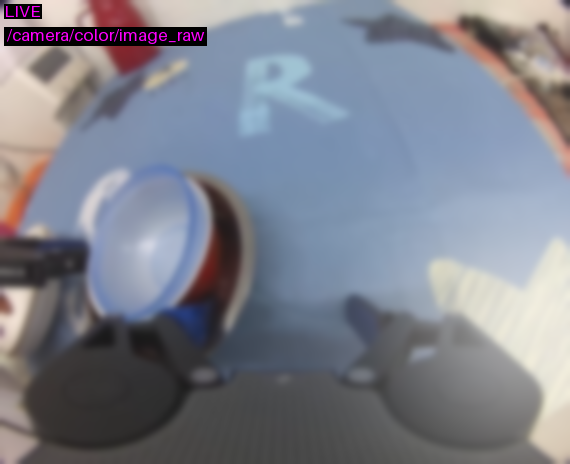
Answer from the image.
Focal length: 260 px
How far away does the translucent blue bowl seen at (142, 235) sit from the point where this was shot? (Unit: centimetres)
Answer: 15.8 centimetres
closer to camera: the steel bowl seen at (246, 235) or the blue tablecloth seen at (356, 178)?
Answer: the steel bowl
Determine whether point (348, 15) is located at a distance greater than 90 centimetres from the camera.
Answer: no
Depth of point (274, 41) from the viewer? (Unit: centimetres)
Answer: 39.3 centimetres
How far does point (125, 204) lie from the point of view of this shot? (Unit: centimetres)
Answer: 15.2 centimetres
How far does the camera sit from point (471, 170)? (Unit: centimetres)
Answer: 18.7 centimetres
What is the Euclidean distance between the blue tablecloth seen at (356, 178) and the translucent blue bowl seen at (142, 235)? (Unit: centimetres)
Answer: 16.7 centimetres
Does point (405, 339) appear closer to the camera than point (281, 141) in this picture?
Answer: yes
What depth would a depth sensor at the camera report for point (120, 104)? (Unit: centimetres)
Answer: 43.1 centimetres
